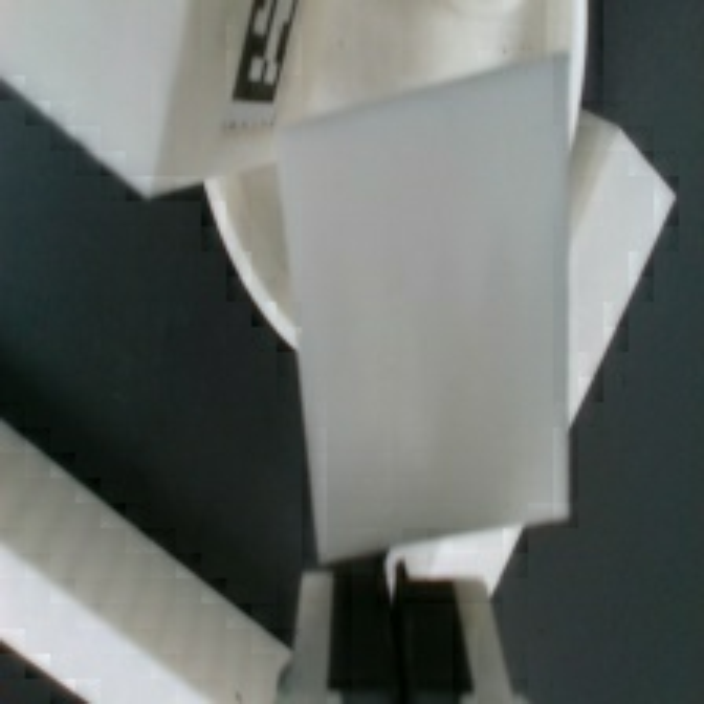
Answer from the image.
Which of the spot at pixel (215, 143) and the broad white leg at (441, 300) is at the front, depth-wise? The broad white leg at (441, 300), by the look of it.
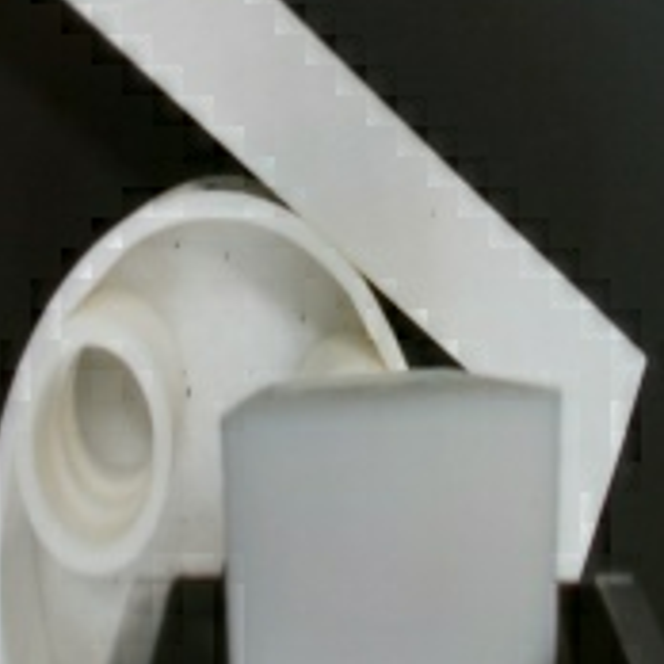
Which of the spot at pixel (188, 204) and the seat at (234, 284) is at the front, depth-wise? The spot at pixel (188, 204), by the look of it.
